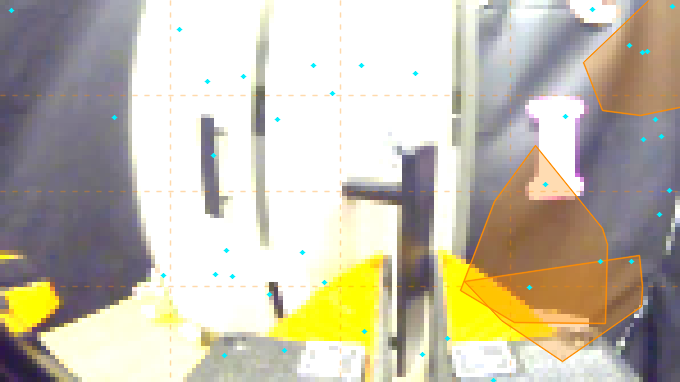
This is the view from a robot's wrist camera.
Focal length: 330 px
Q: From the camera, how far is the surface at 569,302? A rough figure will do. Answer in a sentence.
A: From where the picture was taken, the surface at 569,302 is about 34 inches away.
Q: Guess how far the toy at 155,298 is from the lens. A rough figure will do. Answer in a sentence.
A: The toy at 155,298 appears at a camera distance of 29 inches.
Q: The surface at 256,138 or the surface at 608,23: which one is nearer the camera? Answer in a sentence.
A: In the comparison between the surface at 256,138 and the surface at 608,23, the closer to the camera is the surface at 256,138.
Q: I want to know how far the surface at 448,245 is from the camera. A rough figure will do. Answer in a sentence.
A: The z-distance from the camera to the surface at 448,245 is 14 inches.
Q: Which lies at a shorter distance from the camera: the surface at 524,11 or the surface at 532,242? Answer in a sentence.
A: Between the surface at 524,11 and the surface at 532,242, the one more in the foreground is the surface at 524,11.
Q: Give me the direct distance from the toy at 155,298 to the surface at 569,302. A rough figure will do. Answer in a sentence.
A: Measured point to point, the toy at 155,298 and the surface at 569,302 are 49 inches apart.
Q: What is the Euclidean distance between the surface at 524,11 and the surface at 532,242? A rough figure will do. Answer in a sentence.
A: The distance from the surface at 524,11 to the surface at 532,242 is 30 inches.
